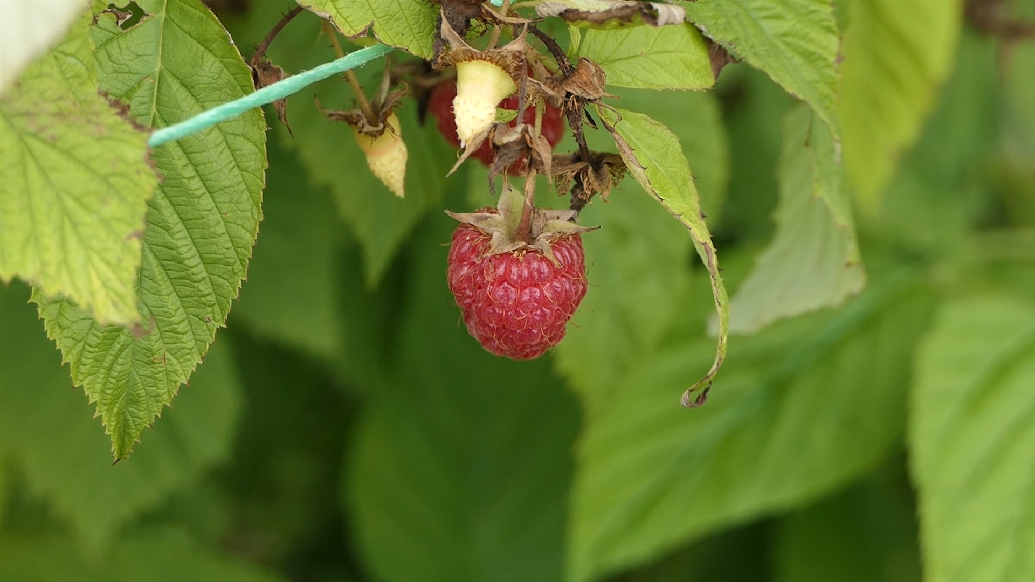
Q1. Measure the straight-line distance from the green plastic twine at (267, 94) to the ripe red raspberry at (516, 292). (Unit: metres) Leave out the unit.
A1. 0.047

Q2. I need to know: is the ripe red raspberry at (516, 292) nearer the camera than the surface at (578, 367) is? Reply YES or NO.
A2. YES

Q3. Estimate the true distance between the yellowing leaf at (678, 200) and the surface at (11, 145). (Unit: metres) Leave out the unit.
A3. 0.091

